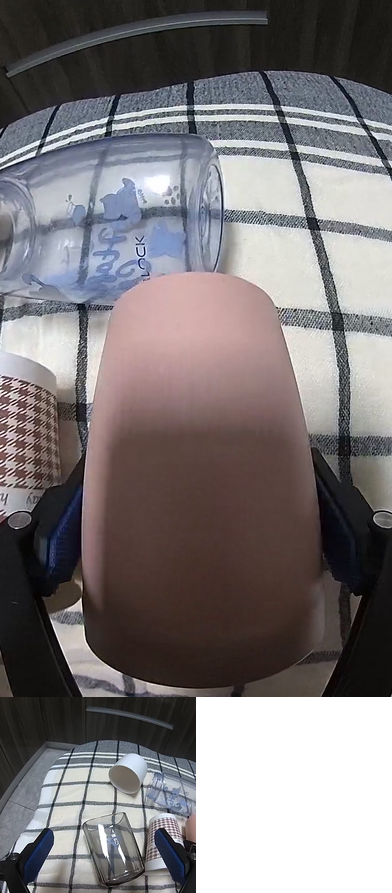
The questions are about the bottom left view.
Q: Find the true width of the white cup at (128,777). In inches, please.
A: About 3.3 in across.
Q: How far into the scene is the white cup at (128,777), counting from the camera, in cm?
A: The white cup at (128,777) sits about 23.8 cm away.
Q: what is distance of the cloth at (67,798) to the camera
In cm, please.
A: Its depth is about 25.3 cm.
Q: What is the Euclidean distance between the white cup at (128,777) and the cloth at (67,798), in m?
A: That's roughly 0.125 m.
